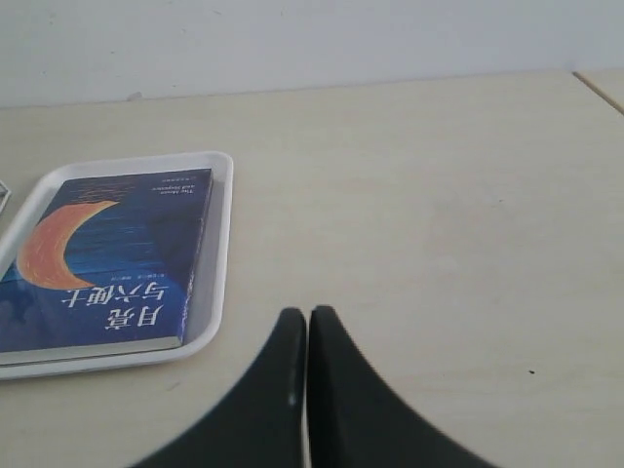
depth reading for the point at (121, 62) (mm): 634
which farther the point at (194, 197) vs the point at (324, 405): point at (194, 197)
farther object (the point at (180, 157) | the point at (421, 108)): point at (421, 108)
the point at (353, 373) distance to camera (mm): 86
